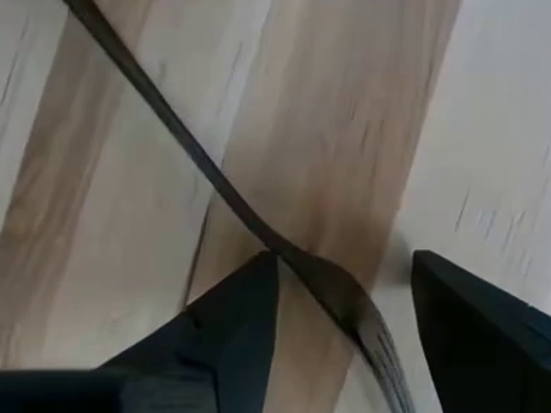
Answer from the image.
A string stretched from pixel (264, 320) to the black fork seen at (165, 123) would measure 4.8 cm.
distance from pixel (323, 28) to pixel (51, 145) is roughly 6.5 cm
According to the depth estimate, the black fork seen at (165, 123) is 10.2 cm from the camera.
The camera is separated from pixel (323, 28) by 10.1 cm.
